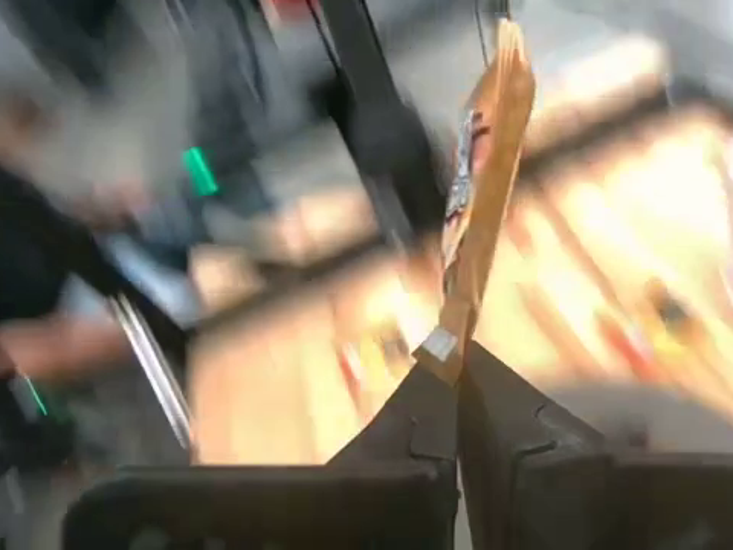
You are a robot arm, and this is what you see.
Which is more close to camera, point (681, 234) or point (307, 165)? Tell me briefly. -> Point (681, 234) is in front.
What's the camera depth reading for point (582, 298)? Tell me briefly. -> It's about 480 mm away.
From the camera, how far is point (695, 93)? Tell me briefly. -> 581 mm from the camera.
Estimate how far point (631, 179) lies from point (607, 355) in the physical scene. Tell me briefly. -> About 239 mm, straight-line.
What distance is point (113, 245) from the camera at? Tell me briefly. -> Looks like 563 mm.
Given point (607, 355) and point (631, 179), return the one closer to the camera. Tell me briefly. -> It's point (607, 355).
